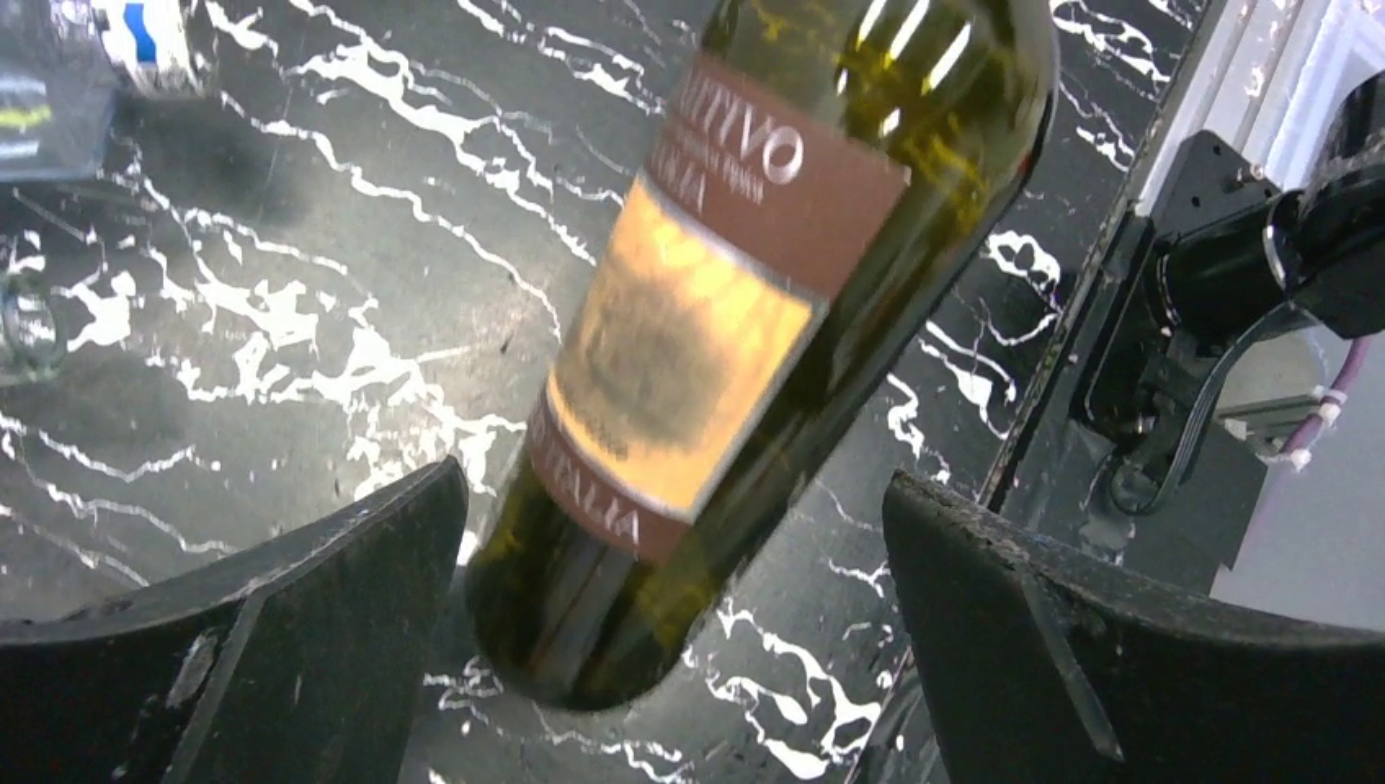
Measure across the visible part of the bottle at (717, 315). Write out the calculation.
Actual span ≈ 6.6 cm
Edges: (602, 256), (870, 393)
Span in the image = √((870 − 602)² + (393 − 256)²) = 301 px
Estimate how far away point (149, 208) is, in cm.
24.5
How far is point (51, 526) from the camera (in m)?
0.22
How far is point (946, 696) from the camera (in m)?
0.12
